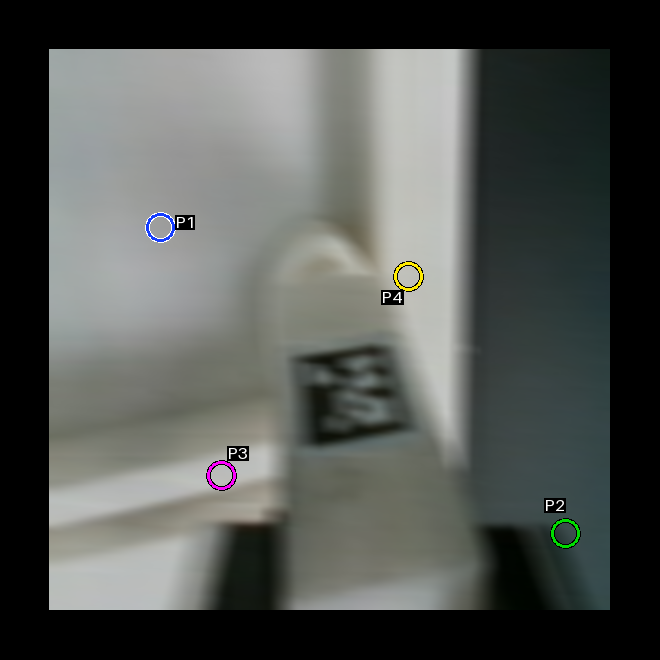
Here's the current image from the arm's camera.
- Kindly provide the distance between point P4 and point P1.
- It's about 0.08 m.
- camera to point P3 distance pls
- Around 0.14 m.
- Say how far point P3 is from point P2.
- Somewhere around 0.15 m.
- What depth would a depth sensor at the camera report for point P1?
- I'd say 0.15 m.
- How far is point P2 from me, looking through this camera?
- That's 0.20 m.
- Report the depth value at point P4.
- I'd estimate 0.14 m.
